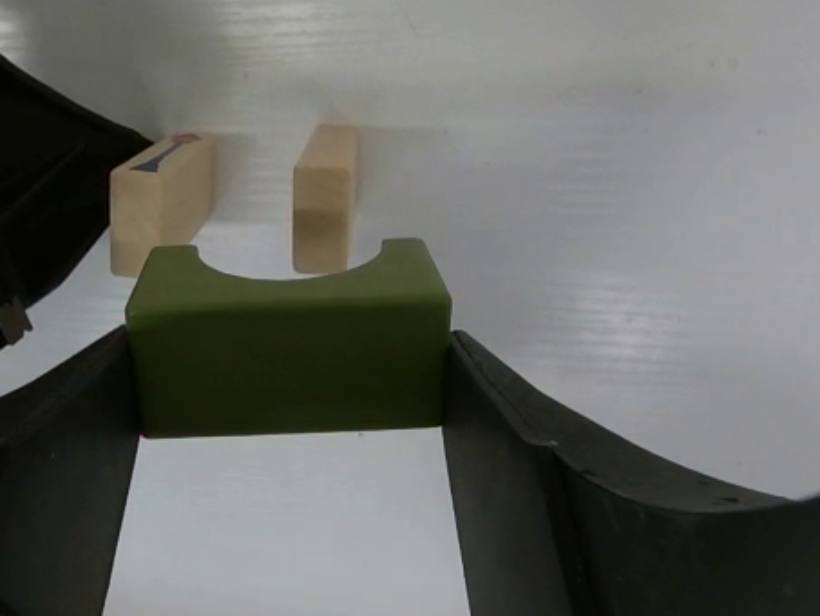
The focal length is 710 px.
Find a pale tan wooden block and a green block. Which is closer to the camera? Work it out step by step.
Pale tan wooden block: at (326, 169), depth ≈ 17.8 cm
Green block: at (337, 350), depth ≈ 13.2 cm
Depths: 13.2 < 17.8
Closer to the camera: green block
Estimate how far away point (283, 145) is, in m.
0.236
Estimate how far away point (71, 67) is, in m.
0.234
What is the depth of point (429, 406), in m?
0.138
